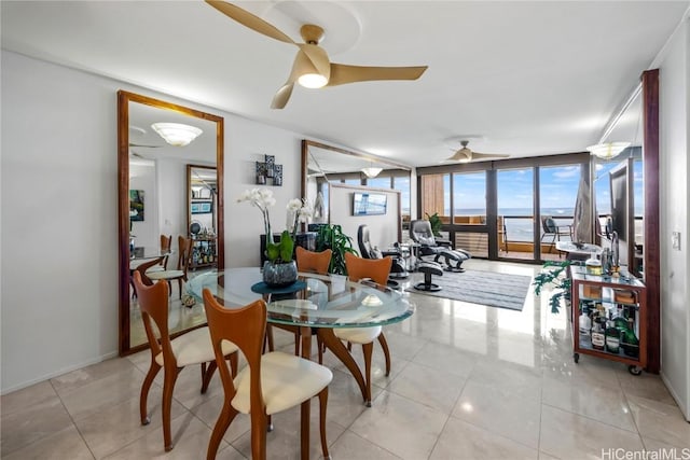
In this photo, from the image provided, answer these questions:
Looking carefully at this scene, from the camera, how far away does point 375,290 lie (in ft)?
6.95

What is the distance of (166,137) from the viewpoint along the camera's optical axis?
2934 millimetres

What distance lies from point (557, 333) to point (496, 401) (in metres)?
1.58

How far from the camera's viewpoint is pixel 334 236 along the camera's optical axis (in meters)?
3.99

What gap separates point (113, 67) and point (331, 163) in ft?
11.6

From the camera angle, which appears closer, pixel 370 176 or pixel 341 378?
pixel 341 378

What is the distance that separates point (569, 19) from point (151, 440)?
347 cm

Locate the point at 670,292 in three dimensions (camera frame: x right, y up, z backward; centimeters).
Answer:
(220, -42, -202)

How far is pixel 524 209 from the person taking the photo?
7250mm

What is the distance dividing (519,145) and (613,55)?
133 inches

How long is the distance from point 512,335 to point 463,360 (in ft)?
2.71

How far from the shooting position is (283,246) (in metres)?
2.04

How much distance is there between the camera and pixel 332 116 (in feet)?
12.2

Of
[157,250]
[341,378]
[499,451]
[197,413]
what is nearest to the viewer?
[499,451]

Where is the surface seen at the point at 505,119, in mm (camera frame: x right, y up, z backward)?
(2053, 1424, -3826)

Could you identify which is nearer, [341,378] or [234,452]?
[234,452]

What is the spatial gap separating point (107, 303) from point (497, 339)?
11.7ft

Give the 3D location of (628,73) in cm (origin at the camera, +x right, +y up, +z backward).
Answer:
(241, 133, -254)

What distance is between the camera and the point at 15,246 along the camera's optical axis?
7.02 ft

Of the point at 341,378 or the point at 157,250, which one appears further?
the point at 157,250

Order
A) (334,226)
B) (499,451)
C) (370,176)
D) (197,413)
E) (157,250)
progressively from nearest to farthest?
(499,451) < (197,413) < (157,250) < (334,226) < (370,176)

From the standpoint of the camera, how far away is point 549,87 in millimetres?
2850

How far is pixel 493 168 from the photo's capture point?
23.3 ft
